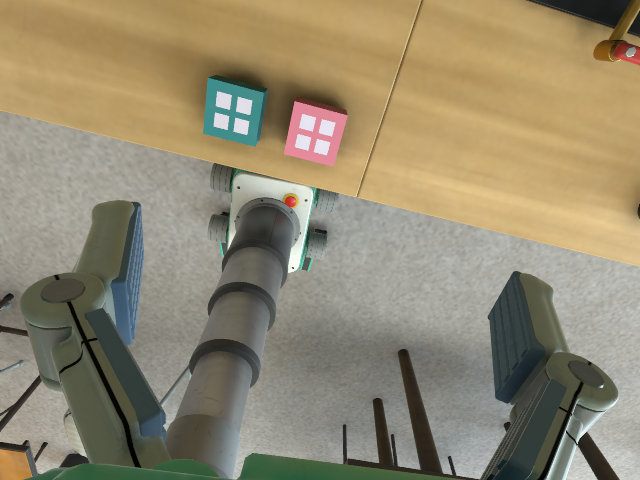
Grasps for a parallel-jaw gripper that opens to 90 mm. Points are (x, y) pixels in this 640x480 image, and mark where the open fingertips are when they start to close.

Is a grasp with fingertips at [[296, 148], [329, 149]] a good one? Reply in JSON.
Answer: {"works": false, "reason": "too_narrow"}

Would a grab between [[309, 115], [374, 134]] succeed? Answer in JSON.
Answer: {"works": false, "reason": "finger_hits_object"}

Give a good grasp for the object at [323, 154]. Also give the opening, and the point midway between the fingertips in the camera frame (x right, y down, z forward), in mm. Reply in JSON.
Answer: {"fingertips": [[282, 121], [348, 138]], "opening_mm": 87, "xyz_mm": [-6, -140, 454]}

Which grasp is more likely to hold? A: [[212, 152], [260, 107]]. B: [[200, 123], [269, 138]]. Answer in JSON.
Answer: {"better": "B", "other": "finger_hits_object"}

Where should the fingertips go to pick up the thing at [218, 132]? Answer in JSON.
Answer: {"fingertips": [[203, 100], [272, 118]]}

